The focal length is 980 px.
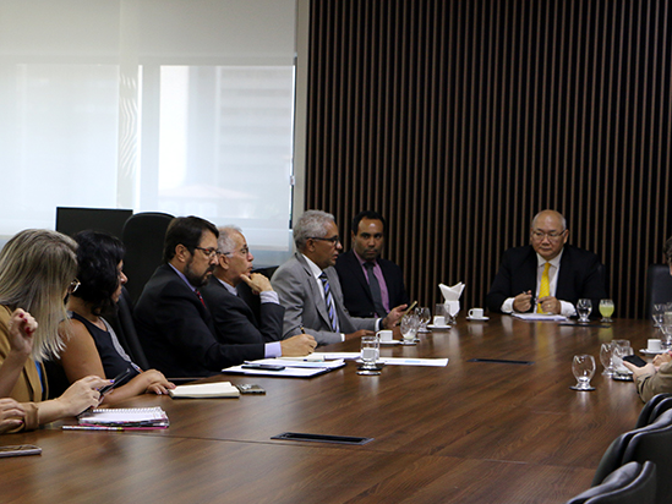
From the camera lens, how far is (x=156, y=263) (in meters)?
6.76

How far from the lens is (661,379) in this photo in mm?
3369

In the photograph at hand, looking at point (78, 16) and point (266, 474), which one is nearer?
point (266, 474)

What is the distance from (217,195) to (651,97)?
3.68m

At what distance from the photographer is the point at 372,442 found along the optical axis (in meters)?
2.77

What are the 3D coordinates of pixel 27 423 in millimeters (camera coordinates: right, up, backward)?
(-890, -496, -2824)

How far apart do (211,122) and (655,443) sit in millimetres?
7184

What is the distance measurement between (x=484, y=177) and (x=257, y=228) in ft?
6.44

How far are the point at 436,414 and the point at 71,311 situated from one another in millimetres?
1418

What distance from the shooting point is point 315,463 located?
8.22 ft

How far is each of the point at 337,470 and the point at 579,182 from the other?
19.4 feet

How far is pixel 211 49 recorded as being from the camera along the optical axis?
8418 mm

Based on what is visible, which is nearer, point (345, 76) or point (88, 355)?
point (88, 355)

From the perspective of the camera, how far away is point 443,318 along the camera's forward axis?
19.2 ft

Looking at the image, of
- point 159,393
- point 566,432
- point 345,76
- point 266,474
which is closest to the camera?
point 266,474

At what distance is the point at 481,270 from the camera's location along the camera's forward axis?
320 inches

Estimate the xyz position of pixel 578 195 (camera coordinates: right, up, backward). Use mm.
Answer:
(1961, 460, -7889)

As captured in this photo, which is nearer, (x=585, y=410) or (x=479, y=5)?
(x=585, y=410)

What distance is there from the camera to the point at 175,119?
8.51 meters

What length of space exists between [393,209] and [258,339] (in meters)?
3.65

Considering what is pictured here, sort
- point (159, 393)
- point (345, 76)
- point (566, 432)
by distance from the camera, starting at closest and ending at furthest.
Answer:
point (566, 432), point (159, 393), point (345, 76)

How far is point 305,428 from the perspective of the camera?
294cm

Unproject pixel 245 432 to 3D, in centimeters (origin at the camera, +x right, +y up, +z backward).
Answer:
(-27, -53, -287)
